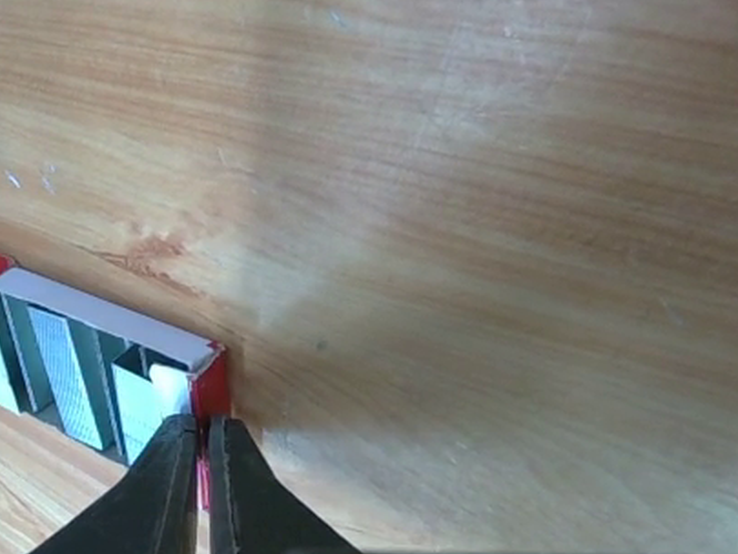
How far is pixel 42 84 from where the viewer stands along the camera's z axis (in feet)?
0.431

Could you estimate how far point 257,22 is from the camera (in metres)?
0.105

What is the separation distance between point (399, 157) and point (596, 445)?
4.7cm

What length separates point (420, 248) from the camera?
4.36 inches

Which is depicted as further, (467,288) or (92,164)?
(92,164)

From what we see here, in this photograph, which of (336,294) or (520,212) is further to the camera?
(336,294)

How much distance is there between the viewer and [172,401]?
0.463ft

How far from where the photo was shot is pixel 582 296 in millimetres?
103

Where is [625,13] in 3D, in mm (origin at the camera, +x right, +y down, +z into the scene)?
(24, -26, 86)

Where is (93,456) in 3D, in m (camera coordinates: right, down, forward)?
(-0.070, 0.046, 0.190)

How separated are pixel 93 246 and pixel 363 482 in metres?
0.068

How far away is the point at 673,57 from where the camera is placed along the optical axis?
0.281ft

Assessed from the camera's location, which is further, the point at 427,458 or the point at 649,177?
the point at 427,458

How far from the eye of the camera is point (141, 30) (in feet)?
0.378

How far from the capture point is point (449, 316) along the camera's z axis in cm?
11.4

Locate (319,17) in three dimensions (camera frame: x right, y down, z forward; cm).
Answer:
(-0.7, -3.2, 10.1)

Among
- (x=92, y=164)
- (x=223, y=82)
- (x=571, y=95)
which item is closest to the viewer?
(x=571, y=95)

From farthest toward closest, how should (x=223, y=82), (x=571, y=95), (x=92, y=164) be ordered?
(x=92, y=164) > (x=223, y=82) > (x=571, y=95)

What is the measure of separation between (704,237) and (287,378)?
0.228ft

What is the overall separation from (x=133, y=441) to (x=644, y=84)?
0.372ft

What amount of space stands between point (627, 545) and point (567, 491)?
11 mm

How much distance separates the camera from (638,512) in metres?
0.115

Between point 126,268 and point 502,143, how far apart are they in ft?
0.255
